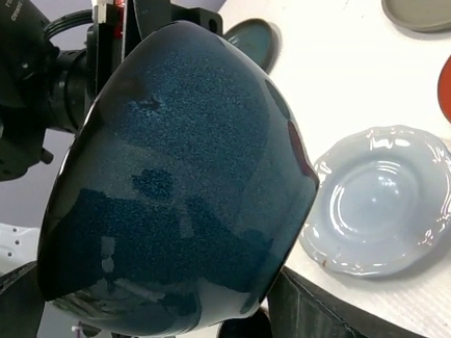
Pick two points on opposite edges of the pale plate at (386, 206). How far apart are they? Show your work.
Actual size ~ 14.3 cm
Opposite edges: (368, 276), (399, 126)
Apparent size = sqrt((399 - 368)**2 + (276 - 126)**2) = 153 px
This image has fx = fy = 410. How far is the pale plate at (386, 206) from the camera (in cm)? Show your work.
Depth = focal length * actual size / apparent size = 410 * 14.3 / 153 = 38.3 cm
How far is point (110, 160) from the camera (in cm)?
11.2
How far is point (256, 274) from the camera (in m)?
0.125
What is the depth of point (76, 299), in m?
0.124
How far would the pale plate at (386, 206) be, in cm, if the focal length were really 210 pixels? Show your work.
Depth = focal length * actual size / apparent size = 210 * 14.3 / 153 = 19.6 cm
